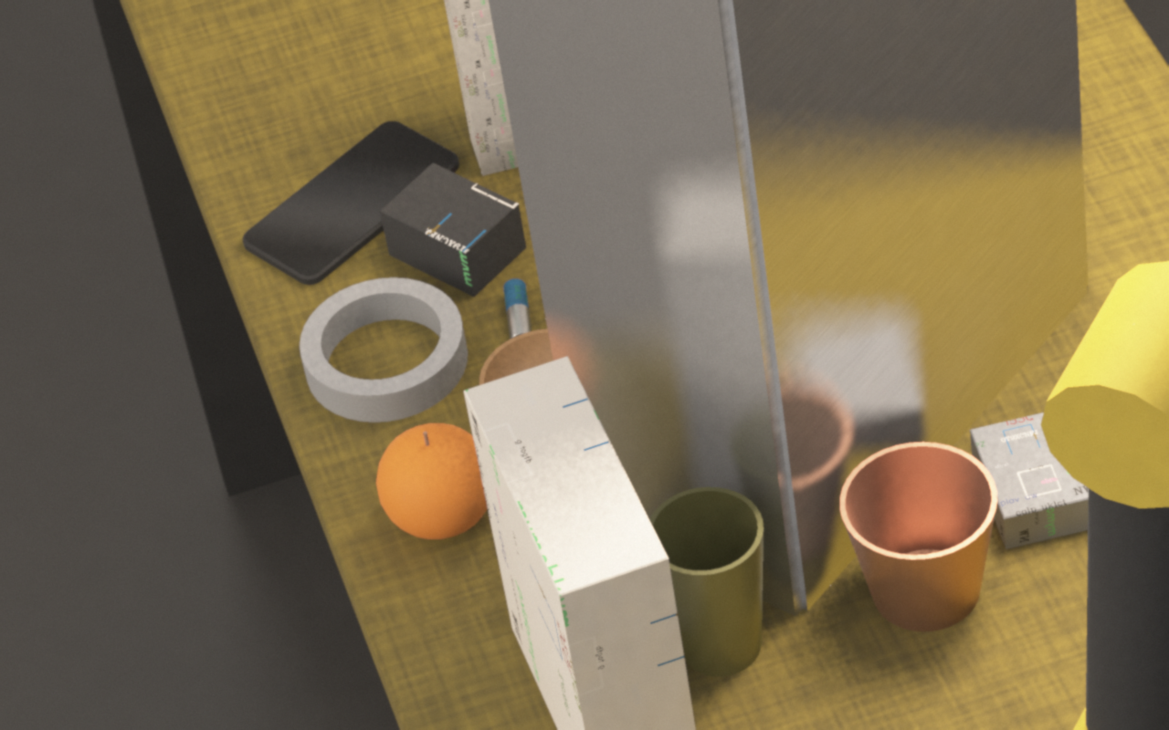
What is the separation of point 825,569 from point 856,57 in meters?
0.350

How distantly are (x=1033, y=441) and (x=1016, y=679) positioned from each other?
16.1cm

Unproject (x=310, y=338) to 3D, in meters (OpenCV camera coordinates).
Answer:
(-0.171, -0.016, 2.502)

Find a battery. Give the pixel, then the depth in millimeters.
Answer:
(517, 307), 2513 millimeters

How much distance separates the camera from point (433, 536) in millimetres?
2379

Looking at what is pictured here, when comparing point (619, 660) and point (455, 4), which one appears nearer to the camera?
point (619, 660)

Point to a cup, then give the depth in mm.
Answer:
(714, 576), 2226 mm

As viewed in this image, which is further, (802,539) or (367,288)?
(367,288)

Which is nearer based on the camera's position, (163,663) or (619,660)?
(619,660)

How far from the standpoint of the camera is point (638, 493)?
92.49 inches

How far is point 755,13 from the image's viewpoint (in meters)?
2.019

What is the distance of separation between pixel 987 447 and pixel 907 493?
0.071 meters

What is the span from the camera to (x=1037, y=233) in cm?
238.9

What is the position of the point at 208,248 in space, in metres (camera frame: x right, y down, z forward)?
(-0.302, -0.093, 3.213)

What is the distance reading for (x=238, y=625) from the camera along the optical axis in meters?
3.306

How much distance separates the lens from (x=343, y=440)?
8.106 feet

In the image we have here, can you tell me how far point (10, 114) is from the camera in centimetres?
378.9

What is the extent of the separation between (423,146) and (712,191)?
566 mm

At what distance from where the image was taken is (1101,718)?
1.951m
